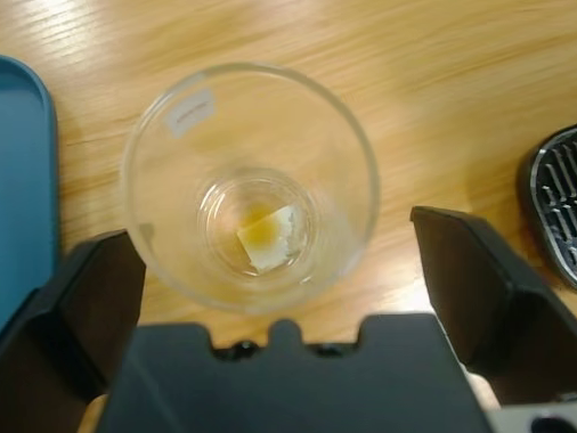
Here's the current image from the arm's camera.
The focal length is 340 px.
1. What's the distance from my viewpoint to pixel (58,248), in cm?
About 16.2 cm.
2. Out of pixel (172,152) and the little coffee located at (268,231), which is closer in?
It's pixel (172,152).
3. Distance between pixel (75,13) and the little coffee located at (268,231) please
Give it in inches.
approx 6.4 in
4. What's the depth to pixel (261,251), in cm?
The depth is 17.3 cm.
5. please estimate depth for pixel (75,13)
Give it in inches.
Maybe 7.6 in.
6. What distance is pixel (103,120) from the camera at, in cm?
That's 18.1 cm.
